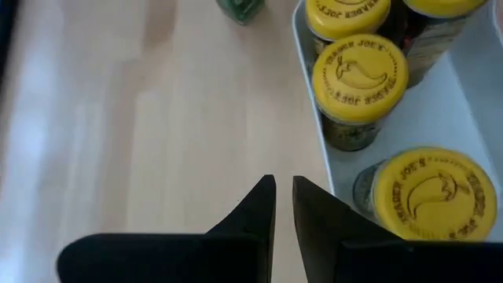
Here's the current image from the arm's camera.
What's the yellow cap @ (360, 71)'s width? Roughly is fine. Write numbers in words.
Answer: Five centimetres.
